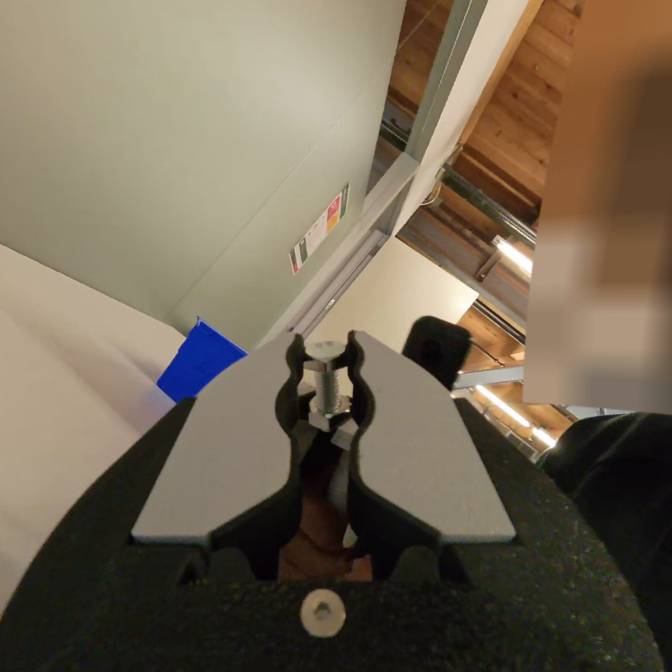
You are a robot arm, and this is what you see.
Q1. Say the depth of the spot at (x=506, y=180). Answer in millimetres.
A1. 3472 millimetres

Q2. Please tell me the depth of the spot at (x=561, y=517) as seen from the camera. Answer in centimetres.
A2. 6.6 centimetres

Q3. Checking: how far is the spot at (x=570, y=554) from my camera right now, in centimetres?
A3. 6.0 centimetres

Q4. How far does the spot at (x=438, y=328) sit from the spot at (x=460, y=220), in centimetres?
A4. 415.7 centimetres

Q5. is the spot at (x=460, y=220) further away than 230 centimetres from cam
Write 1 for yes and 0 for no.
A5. 1

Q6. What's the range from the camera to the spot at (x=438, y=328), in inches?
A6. 10.0 inches

